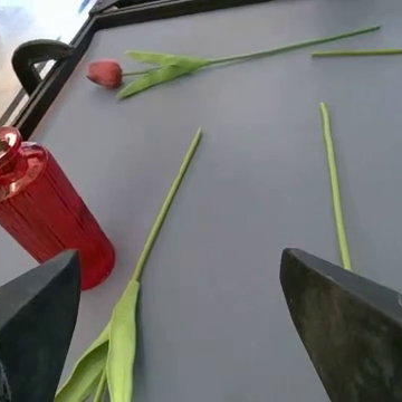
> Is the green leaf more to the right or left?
left
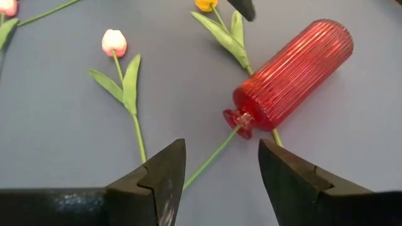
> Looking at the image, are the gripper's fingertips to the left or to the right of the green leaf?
right
